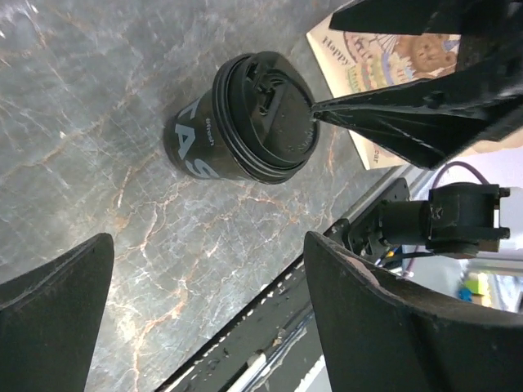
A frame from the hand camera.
Find the left/right offset of the lid near x=270, y=95 relative to the tips of the gripper. Report lengths in cm. Roughly is fine.
right: 4
Can you confirm the black cup near x=243, y=135 lies to the right of the end effector?
yes
Along the line the hand is pointing, how far ahead of the fingertips does the black cup near x=243, y=135 lie (cm)? Roughly is fine. Number only.
9
